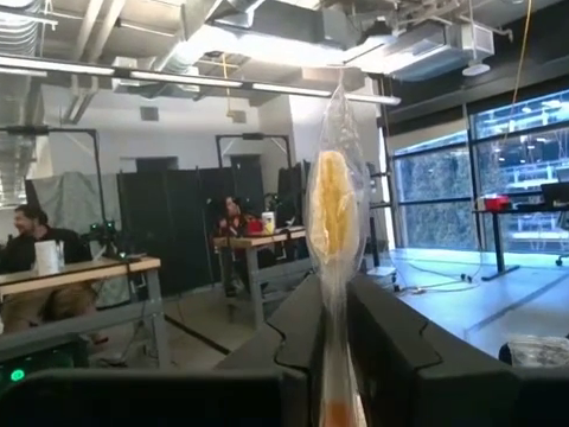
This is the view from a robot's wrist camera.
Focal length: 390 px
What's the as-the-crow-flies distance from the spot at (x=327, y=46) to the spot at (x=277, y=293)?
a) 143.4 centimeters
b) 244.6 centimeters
b
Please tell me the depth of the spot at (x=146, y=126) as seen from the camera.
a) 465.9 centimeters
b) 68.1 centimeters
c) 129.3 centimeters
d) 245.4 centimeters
a
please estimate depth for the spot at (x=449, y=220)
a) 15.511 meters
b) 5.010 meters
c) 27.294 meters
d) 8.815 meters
b
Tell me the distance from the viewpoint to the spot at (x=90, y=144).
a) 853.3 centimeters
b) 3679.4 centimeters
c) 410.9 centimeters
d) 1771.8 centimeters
c
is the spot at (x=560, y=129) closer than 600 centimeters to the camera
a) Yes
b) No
a
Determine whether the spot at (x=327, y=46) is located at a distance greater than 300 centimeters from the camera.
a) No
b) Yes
b
